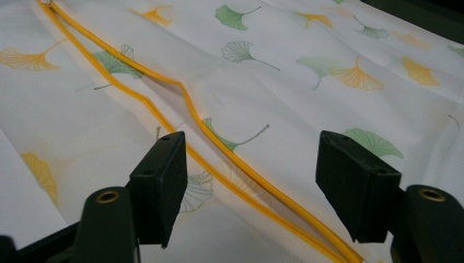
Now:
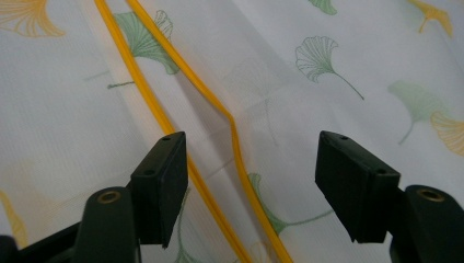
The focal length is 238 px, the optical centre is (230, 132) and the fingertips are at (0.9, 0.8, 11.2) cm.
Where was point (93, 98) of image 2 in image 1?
[84, 97]
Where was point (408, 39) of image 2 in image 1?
[301, 33]
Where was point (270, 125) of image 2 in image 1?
[213, 92]
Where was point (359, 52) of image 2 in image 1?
[269, 45]
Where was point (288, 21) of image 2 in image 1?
[213, 36]
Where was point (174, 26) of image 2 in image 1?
[134, 51]
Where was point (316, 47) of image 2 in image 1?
[237, 47]
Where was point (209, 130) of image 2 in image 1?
[171, 105]
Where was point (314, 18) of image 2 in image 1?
[232, 33]
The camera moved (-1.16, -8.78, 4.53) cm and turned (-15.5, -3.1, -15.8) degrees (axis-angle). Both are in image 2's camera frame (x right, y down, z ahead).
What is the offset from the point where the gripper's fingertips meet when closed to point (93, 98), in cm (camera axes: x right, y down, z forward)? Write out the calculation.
Same point in image 1: (84, 97)
Lens distortion: small
Corrected for the turn = (84, 97) rotated by (15.5, 3.1, 15.8) degrees = (112, -11)
Disparity in y = -11 - 98 = -109 px
Pixels from centre = -11 - 132 = -143 px
Depth = (focal length × move down - pixels from centre × move ahead) / disparity = (238 × (-8.78) - (-143) × 4.53) / (-109) = (-2089.64 - (-647.79)) / (-109) = -1441.85 / (-109) = 13.2 cm
Right of the camera = (x - centre x) × depth / focal length = (93 - 230) × 13.2 / 238 = -7.6 cm
Down from the camera = (y - centre y) × depth / focal length = (98 - 132) × 13.2 / 238 = -1.9 cm
From the fingertips = (right, down, depth) - fingertips = (-7.6, -1.9, 13.2) - (0.9, 0.8, 11.2) = (-8.5, -2.7, 2.0) cm
Between the fingers? no
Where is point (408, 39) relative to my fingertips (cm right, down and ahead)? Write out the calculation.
Same point in image 1: (301, 33)
Lens distortion: small
Corrected for the turn = (301, 33) rotated by (15.5, 3.1, 15.8) degrees = (367, -26)
Disparity in y = -26 - 39 = -65 px
Pixels from centre = -26 - 132 = -158 px
Depth = (focal length × move down - pixels from centre × move ahead) / disparity = (238 × (-8.78) - (-158) × 4.53) / (-65) = (-2089.64 - (-715.74)) / (-65) = -1373.9 / (-65) = 21.1 cm
Right of the camera = (x - centre x) × depth / focal length = (408 - 230) × 21.1 / 238 = 15.8 cm
Down from the camera = (y - centre y) × depth / focal length = (39 - 132) × 21.1 / 238 = -8.2 cm
From the fingertips = (right, down, depth) - fingertips = (15.8, -8.2, 21.1) - (0.9, 0.8, 11.2) = (14.9, -9.0, 9.9) cm
Between the fingers? no
